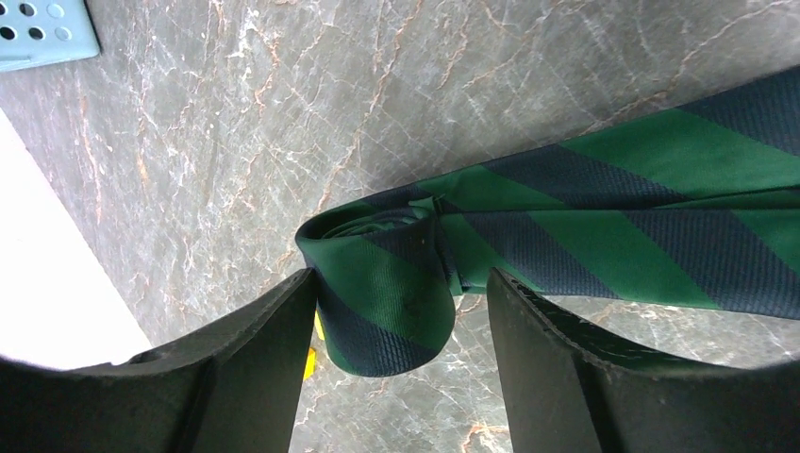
To move the pale blue basket at (48,37) away from the middle of the image, do I slide it left or right?
Options: left | right
-> left
Which side of the image, left or right, is farther from the dark green-and-navy plaid fabric necktie at (642,212)?
Options: right | left
-> left
In an upside-down mirrored copy of this picture, flipped only top to bottom, which half holds the dark green-and-navy plaid fabric necktie at (642,212): left or right?
Options: right | left
-> right
